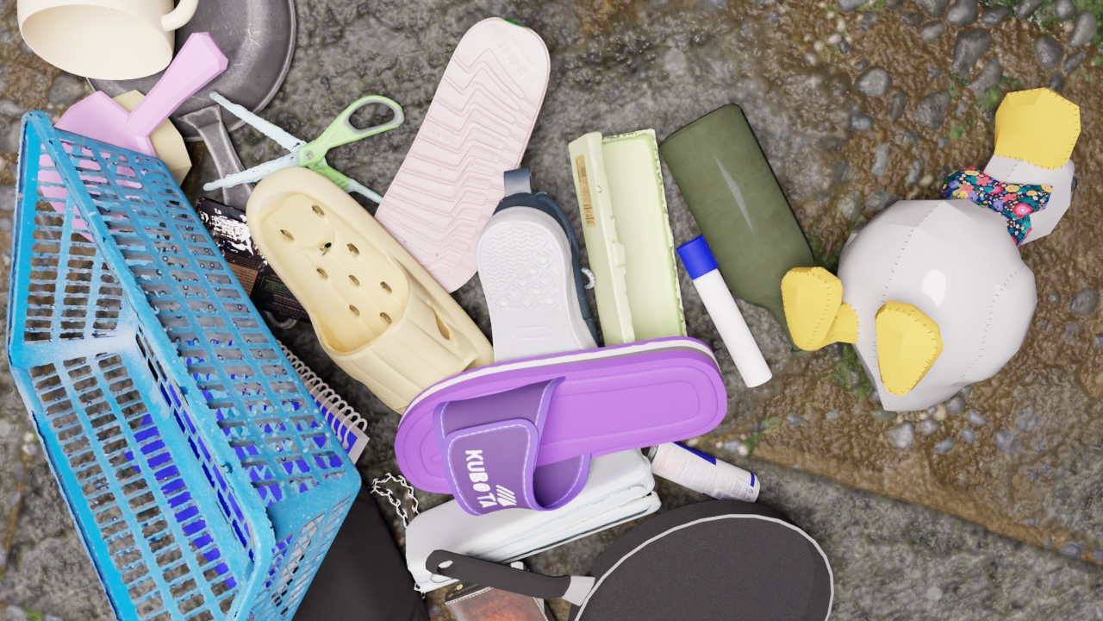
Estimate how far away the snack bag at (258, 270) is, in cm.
65.1
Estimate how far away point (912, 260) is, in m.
0.535
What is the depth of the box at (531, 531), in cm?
64.3
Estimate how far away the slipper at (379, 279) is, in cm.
62.1
